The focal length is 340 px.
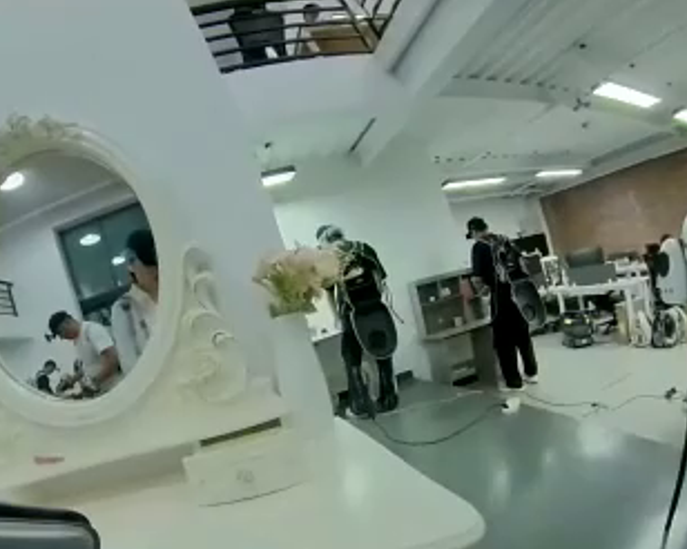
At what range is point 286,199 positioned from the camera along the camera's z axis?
369.0cm

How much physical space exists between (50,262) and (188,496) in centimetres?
58.7

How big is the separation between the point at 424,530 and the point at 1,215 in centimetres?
96.3

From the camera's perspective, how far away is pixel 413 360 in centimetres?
391.1

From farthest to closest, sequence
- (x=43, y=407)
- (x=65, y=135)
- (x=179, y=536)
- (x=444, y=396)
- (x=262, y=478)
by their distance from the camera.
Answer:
(x=444, y=396)
(x=65, y=135)
(x=43, y=407)
(x=262, y=478)
(x=179, y=536)

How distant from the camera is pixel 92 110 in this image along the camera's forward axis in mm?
614

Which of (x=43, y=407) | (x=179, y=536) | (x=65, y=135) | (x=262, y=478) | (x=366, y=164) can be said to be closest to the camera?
(x=179, y=536)

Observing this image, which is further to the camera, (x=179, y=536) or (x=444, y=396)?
(x=444, y=396)

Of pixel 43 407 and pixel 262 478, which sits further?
pixel 43 407

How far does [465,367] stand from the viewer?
12.863 feet

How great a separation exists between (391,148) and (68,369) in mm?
4213

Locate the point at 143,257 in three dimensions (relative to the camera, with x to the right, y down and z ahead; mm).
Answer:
(-395, -56, 622)

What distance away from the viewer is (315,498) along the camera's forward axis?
1.215ft

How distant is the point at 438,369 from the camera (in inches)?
155.05

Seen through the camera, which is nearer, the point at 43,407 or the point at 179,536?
the point at 179,536

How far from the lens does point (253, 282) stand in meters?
0.689

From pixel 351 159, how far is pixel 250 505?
13.113 ft

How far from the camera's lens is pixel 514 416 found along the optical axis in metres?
2.543

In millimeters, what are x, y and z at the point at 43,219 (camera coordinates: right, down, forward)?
(-622, -174, 566)

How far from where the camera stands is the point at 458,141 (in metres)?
4.354

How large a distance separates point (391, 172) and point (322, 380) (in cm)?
383.6

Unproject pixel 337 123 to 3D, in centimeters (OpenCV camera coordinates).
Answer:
(0.7, -133.8, 318.7)

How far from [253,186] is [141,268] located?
11.57 inches
